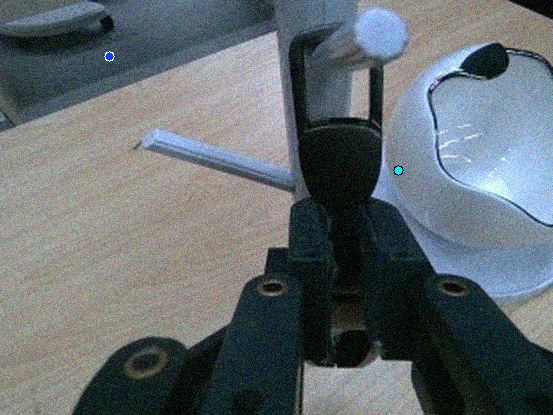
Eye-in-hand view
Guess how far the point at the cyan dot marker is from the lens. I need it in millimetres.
approximately 237 mm

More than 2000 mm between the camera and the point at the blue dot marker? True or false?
false

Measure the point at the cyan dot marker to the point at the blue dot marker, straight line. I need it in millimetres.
approximately 1655 mm

